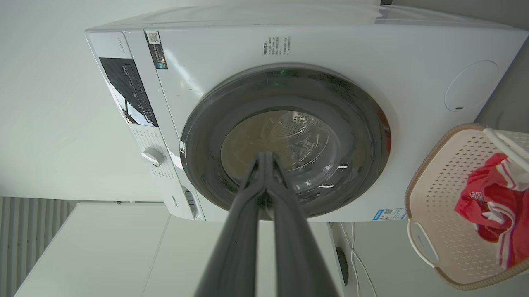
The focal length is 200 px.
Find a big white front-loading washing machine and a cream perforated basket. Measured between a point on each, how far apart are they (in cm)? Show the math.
Big white front-loading washing machine: at (335, 85), depth ≈ 36.2 cm
Cream perforated basket: at (460, 254), depth ≈ 43.0 cm
Difference across the image ≈ 46.9 cm
Depth difference = 43.0 - 36.2 = 6.8 cm
Total distance = sqrt(difference across the image^2 + depth difference^2) = sqrt(46.9^2 + 6.8^2) = 47.4 cm
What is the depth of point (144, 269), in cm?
110.4
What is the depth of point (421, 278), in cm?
66.4
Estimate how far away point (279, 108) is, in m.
0.417
